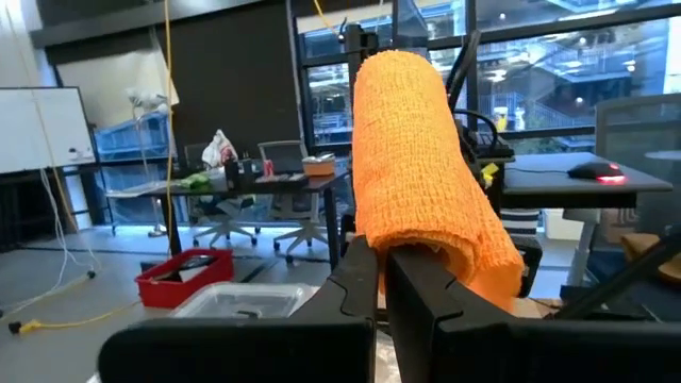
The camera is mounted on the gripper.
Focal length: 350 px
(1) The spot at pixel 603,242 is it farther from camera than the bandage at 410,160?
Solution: Yes.
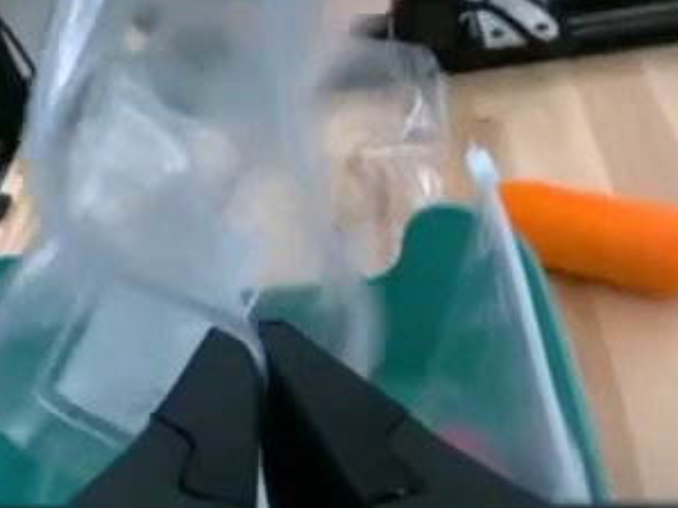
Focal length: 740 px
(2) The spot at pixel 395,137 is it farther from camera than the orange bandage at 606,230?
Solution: Yes.
